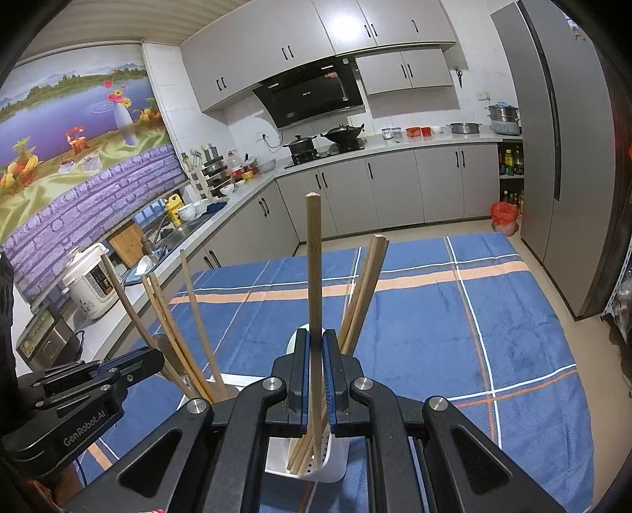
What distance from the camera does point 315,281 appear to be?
10.9 centimetres

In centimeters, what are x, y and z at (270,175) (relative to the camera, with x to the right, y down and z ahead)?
(-35.7, -83.6, 194.8)

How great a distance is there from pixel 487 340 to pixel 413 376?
110mm

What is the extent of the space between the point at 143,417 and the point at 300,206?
6.756ft

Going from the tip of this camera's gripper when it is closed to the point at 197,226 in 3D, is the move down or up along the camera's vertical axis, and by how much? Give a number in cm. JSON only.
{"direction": "up", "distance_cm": 30.8}

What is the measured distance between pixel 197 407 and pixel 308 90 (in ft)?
7.859

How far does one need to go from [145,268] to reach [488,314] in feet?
4.436

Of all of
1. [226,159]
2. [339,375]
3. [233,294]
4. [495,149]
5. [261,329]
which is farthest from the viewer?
[226,159]

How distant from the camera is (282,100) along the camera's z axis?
1.855m

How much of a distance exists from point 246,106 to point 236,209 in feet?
5.145

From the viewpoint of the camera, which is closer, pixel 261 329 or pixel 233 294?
pixel 261 329

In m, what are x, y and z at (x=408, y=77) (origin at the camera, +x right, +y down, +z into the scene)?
(0.818, -1.659, 1.427)

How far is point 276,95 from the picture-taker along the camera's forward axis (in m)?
1.815

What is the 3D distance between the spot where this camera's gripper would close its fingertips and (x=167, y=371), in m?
0.134

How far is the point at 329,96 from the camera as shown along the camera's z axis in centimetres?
177.8

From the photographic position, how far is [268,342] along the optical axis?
0.367 m

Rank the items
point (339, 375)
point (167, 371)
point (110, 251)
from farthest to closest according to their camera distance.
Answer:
point (110, 251) → point (167, 371) → point (339, 375)

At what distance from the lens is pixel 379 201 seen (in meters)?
1.958

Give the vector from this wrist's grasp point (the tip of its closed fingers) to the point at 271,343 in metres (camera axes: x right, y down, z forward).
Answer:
(-0.063, 0.073, 0.232)

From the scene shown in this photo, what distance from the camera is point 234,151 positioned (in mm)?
2207

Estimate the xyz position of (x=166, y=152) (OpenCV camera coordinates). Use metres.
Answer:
(-1.147, -0.953, 1.484)

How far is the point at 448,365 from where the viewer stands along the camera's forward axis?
0.239m

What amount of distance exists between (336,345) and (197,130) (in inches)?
98.20

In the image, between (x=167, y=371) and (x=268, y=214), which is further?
(x=268, y=214)

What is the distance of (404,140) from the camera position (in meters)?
1.787

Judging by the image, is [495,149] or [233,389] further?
[495,149]

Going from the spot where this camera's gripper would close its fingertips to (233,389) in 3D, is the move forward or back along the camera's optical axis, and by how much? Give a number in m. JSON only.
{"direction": "forward", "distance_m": 0.074}
